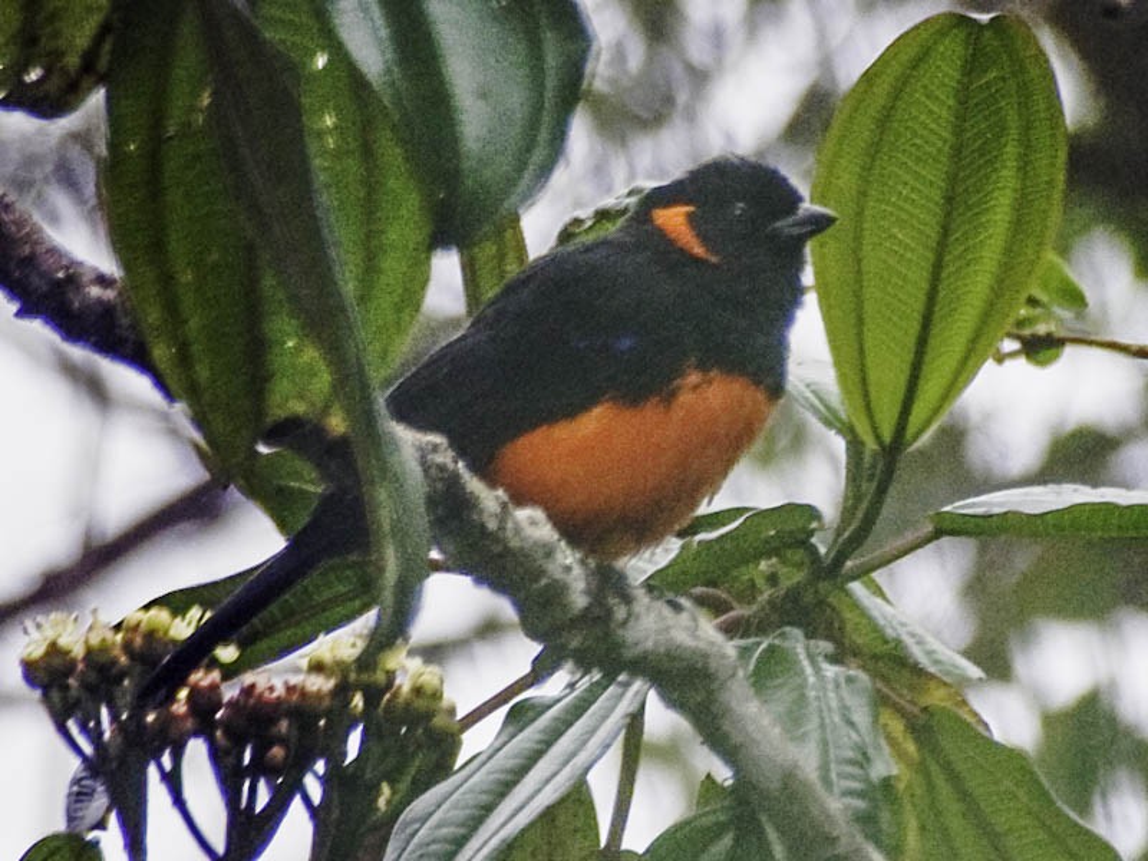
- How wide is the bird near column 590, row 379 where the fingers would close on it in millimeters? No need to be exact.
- Around 65 millimeters
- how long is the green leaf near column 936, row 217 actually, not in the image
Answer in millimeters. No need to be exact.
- Around 78 millimeters
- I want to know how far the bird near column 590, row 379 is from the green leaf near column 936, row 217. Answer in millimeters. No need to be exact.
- Around 110 millimeters
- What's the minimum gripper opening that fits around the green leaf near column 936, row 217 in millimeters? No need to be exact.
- Around 43 millimeters
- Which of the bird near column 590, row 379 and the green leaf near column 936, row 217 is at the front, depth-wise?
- The green leaf
